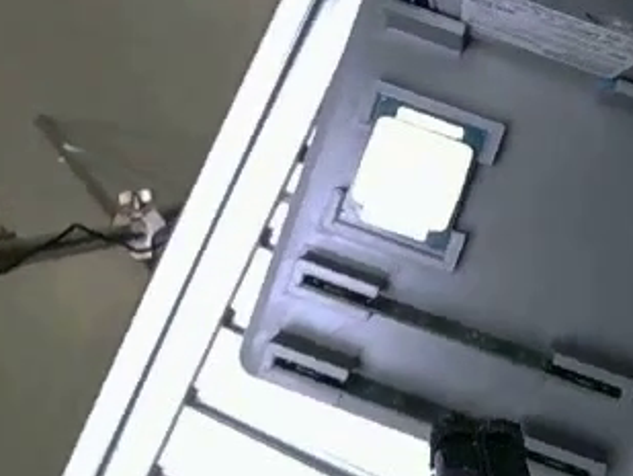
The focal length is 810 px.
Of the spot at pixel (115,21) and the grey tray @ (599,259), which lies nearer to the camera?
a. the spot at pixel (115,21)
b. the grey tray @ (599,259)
b
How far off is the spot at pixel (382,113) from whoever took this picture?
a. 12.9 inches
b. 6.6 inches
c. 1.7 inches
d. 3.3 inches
a
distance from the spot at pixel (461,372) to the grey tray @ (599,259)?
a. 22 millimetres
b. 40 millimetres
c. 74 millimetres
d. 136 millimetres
c
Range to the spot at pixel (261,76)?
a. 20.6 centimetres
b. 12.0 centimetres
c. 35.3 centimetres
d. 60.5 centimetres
c
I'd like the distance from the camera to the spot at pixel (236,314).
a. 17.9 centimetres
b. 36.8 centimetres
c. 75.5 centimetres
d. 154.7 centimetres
b
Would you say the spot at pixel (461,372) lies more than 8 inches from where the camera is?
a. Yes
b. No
a
